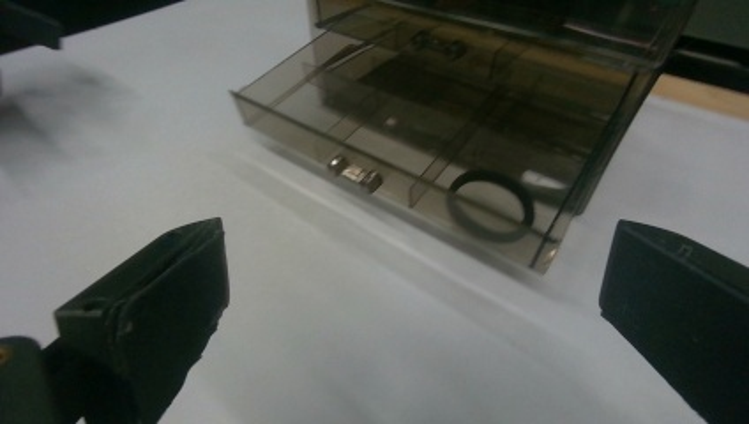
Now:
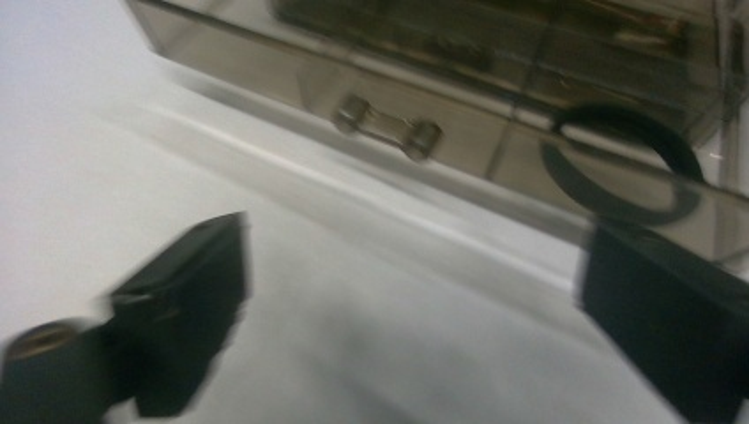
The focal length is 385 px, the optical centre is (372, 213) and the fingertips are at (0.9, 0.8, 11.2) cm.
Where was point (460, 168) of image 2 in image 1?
[395, 201]
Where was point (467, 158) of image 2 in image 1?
[398, 195]
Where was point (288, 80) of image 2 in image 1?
[310, 145]
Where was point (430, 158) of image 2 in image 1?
[376, 193]
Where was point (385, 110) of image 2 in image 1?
[355, 165]
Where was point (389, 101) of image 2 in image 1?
[358, 161]
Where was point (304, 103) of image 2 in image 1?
[317, 158]
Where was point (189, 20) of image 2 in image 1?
[262, 110]
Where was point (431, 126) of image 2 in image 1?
[376, 175]
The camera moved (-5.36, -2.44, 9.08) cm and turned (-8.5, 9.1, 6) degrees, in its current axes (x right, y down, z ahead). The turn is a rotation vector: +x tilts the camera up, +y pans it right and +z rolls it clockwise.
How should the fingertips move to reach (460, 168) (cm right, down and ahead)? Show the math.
Same point in image 1: (395, 201)
Lens distortion: small
Corrected for the turn = (395, 201) rotated by (8.5, -9.1, -6) degrees = (329, 144)
Disparity in x = 329 - 460 = -131 px
Pixels from centre = 329 - 372 = -43 px
Depth = (focal length * move right - pixels from centre * move ahead) / disparity = (385 * (-5.36) - (-43) * 9.08) / (-131) = (-2063.6 - (-390.44)) / (-131) = -1673.16 / (-131) = 12.8 cm
Right of the camera = (x - centre x) * depth / focal length = (460 - 372) * 12.8 / 385 = 2.9 cm
Down from the camera = (y - centre y) * depth / focal length = (168 - 213) * 12.8 / 385 = -1.5 cm
Offset = (right, down, depth) - fingertips = (2.9, -1.5, 12.8) - (0.9, 0.8, 11.2) = (2.0, -2.3, 1.6) cm
Between the fingers? no
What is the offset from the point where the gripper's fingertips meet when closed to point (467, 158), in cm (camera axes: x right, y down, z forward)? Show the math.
Same point in image 1: (398, 195)
Lens distortion: small
Corrected for the turn = (398, 195) rotated by (8.5, -9.1, -6) degrees = (332, 137)
Disparity in x = 332 - 467 = -135 px
Pixels from centre = 332 - 372 = -40 px
Depth = (focal length * move right - pixels from centre * move ahead) / disparity = (385 * (-5.36) - (-40) * 9.08) / (-135) = (-2063.6 - (-363.2)) / (-135) = -1700.4 / (-135) = 12.6 cm
Right of the camera = (x - centre x) * depth / focal length = (467 - 372) * 12.6 / 385 = 3.1 cm
Down from the camera = (y - centre y) * depth / focal length = (158 - 213) * 12.6 / 385 = -1.8 cm
Offset = (right, down, depth) - fingertips = (3.1, -1.8, 12.6) - (0.9, 0.8, 11.2) = (2.2, -2.6, 1.4) cm
Between the fingers? no
